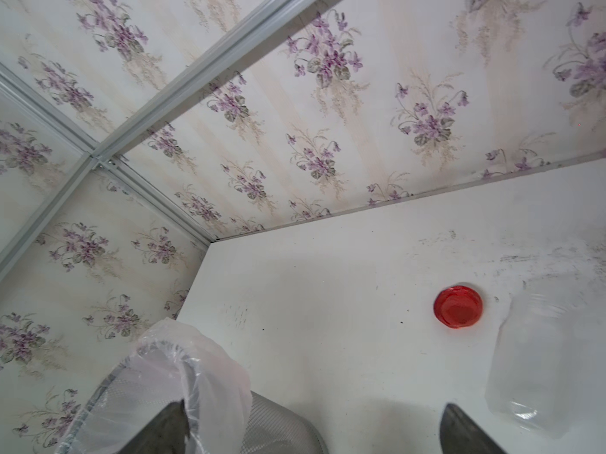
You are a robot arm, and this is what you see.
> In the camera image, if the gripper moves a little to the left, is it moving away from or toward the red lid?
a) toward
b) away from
b)
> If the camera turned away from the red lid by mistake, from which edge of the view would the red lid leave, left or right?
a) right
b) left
a)
